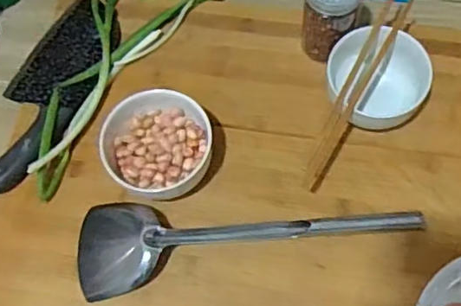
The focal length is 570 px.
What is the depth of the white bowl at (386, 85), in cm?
58.8
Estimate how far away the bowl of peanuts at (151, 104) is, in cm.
56.3
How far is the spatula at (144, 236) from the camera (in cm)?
54.9
